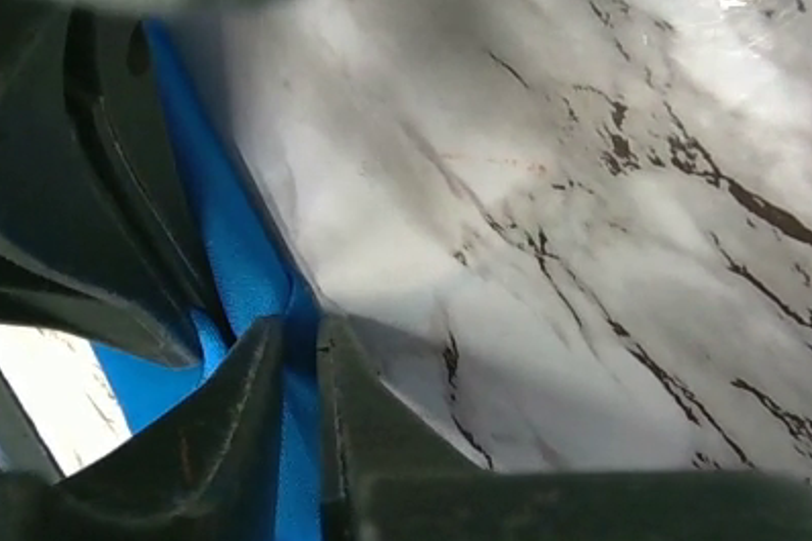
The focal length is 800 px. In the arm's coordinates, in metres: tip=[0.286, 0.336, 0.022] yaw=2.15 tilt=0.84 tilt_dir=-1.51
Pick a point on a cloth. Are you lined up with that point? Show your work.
Cloth: pixel (258, 286)
Where the gripper would land, going straight down: (312, 328)
Offset right in the image ~ -0.011 m
Offset up in the image ~ 0.006 m
Image right, in the arm's axes = (cos(yaw), sin(yaw)) = (cos(2.15), sin(2.15)) = (-0.547, 0.837)
Image up, in the arm's axes = (-sin(yaw), cos(yaw)) = (-0.837, -0.547)
Move = offset right * image right + offset up * image up = -0.011 * (-0.547, 0.837) + 0.006 * (-0.837, -0.547) = (0.001, -0.012) m
New position = tip + move = (0.286, 0.336) + (0.001, -0.012) = (0.287, 0.324) m
Distance to move = sqrt(0.001**2 + (-0.012)**2) = 0.012 m
Lined up (within 0.02 m)? 0.012 < 0.02, so yes
